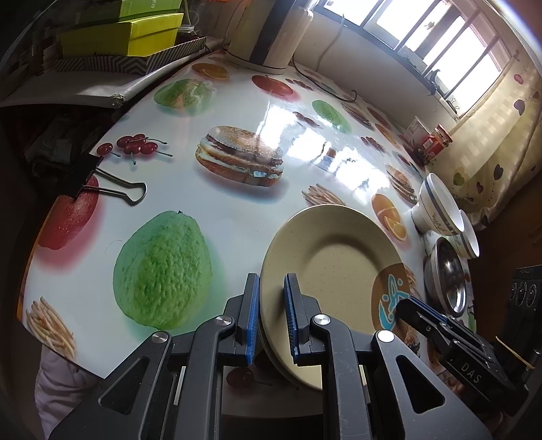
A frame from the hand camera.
By my estimate, the point at column 320, row 328 is 7.3 cm from the camera.
By my estimate, the point at column 282, row 75 is 37.6 cm from the camera.
By my estimate, the point at column 237, row 88 is 27.5 cm from the camera.
By my estimate, the point at column 185, row 88 is 23.2 cm from the camera.
